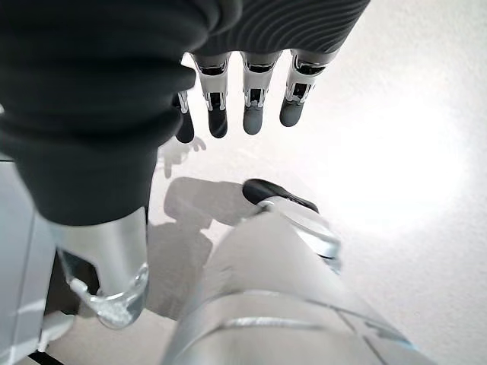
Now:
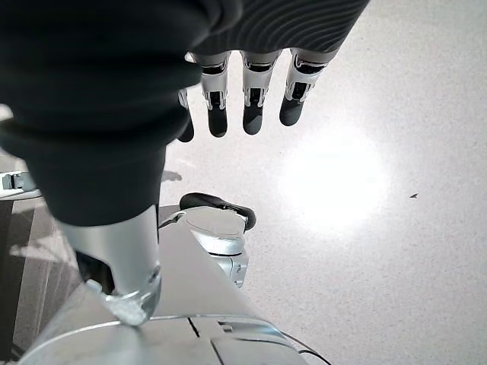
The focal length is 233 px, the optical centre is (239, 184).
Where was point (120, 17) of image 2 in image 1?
on the gripper
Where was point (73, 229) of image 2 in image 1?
on the gripper
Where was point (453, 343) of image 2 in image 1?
out of view
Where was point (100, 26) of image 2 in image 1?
on the gripper
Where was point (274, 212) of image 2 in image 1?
[336, 208]
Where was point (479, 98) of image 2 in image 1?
out of view
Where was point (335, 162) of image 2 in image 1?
[417, 165]
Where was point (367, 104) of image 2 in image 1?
[473, 104]
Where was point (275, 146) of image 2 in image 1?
[351, 139]
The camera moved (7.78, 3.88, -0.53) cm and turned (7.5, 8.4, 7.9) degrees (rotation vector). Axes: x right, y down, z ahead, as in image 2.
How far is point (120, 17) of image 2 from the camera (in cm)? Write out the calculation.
Same point in image 1: it moves with the camera, so can't triangulate
Depth: about 4.0 cm
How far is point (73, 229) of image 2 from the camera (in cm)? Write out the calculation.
Same point in image 1: it moves with the camera, so can't triangulate
Depth: about 6.1 cm
